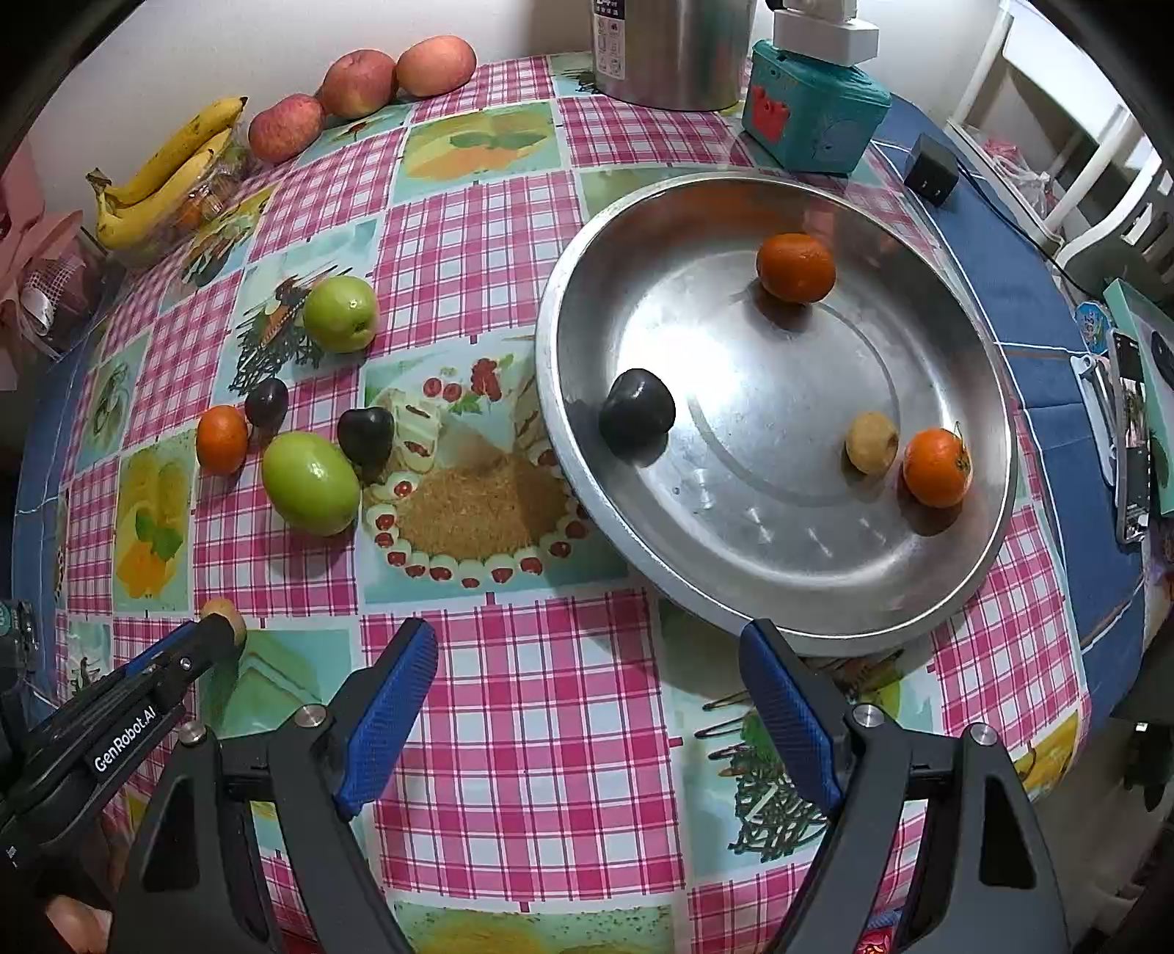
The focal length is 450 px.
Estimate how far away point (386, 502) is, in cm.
18.8
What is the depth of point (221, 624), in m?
0.150
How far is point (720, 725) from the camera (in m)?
0.151
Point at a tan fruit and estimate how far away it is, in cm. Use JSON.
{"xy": [869, 442], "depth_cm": 16.2}
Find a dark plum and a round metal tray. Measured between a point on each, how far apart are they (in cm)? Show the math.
Dark plum: at (635, 412), depth ≈ 16.9 cm
Round metal tray: at (954, 558), depth ≈ 14.8 cm
Difference across the image ≈ 15.4 cm
Depth difference = 16.9 − 14.8 = 2.1 cm
Straight-line distance = √(difference across the image² + depth difference²) = √(15.4² + 2.1²) = 15.5 cm
